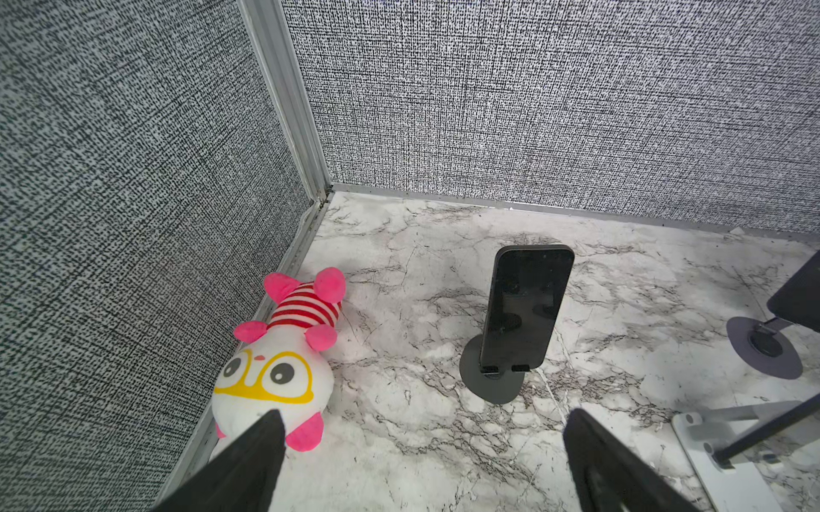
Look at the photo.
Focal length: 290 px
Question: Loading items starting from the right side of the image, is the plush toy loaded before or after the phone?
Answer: after

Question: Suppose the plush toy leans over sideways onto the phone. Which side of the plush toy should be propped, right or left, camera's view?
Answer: right

